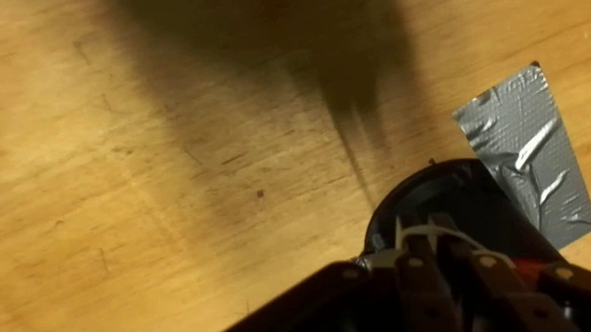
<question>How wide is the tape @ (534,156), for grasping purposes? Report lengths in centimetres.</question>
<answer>around 4.6 cm</answer>
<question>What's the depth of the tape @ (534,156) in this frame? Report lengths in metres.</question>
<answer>around 0.258 m</answer>
